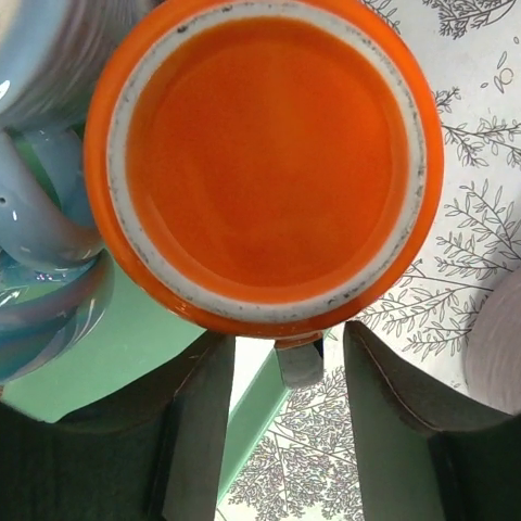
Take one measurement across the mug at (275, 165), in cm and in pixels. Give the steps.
True span ≈ 7.7 cm
Endpoints: (123, 42), (404, 269)
Span in pixels = √((404 − 123)² + (269 − 42)²) = 361 px
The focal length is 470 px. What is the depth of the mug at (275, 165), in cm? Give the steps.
Depth = focal length × true span / span in pixels = 470 × 7.7 / 361 = 10.0 cm
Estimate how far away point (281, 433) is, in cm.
21.8
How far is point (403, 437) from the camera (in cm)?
6.7
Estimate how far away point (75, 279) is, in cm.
13.1
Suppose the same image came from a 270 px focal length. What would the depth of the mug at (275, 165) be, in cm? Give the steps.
Depth = focal length × true span / span in pixels = 270 × 7.7 / 361 = 5.8 cm
